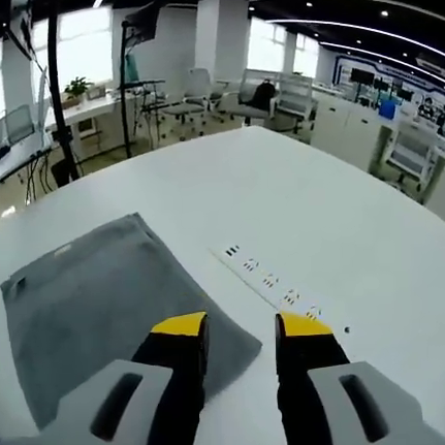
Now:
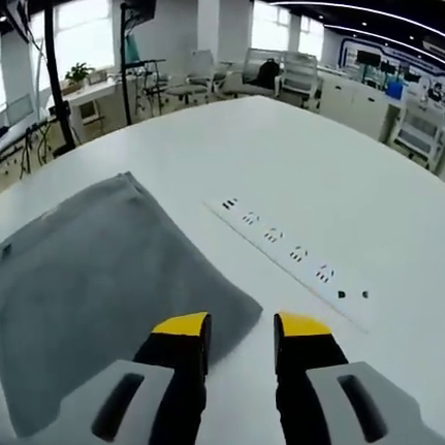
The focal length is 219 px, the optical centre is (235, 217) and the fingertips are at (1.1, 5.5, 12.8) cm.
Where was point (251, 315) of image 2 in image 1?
[252, 351]
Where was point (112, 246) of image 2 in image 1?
[128, 289]
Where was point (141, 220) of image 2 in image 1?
[153, 265]
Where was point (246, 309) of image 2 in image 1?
[247, 344]
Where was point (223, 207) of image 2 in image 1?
[227, 254]
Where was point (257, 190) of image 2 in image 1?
[255, 233]
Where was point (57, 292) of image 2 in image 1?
[77, 330]
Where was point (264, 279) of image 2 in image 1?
[262, 319]
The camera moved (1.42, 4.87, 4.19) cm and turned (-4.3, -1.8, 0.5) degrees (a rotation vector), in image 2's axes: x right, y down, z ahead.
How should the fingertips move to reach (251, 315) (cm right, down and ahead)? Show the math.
In image 1: (252, 351)
Lens distortion: too large to triangulate
Depth ≈ 20.7 cm
Right of the camera ≈ 1.6 cm
Down from the camera ≈ 10.0 cm
From the fingertips = (right, down, depth) − fingertips = (1.6, 10.0, 20.7) − (1.1, 5.5, 12.8) = (0.5, 4.5, 7.9) cm
Would closing now pinch that exact spot? no
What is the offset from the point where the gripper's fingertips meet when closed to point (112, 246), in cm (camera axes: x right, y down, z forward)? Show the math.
In image 1: (128, 289)
Lens distortion: noticeable, but triangulation still works here
Corrected for the turn = (128, 289) rotated by (4.3, 1.8, -0.5) degrees = (139, 271)
Disparity in x = 139 − 112 = 27 px
Pixels from centre = 139 − 235 = -96 px
Depth = (focal length × move right − pixels from centre × move ahead) / disparity = (219 × 1.42 − (-96) × 4.19) / 27 = (310.98 − (-402.24)) / 27 = 713.22 / 27 = 26.4 cm
Right of the camera ≈ -17.0 cm
Down from the camera ≈ 3.9 cm
From the fingertips = (right, down, depth) − fingertips = (-17.0, 3.9, 26.4) − (1.1, 5.5, 12.8) = (-18.1, -1.6, 13.6) cm
Would closing now pinch that exact spot? no
